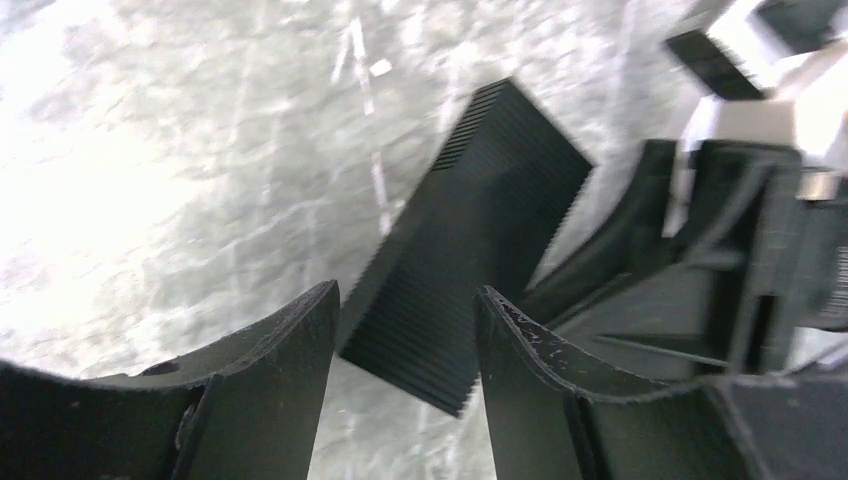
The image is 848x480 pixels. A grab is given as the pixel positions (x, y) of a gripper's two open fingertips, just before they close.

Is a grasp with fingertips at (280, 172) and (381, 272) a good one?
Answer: No

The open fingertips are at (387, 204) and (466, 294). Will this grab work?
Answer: Yes

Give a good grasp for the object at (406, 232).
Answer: [[405, 174], [506, 299]]

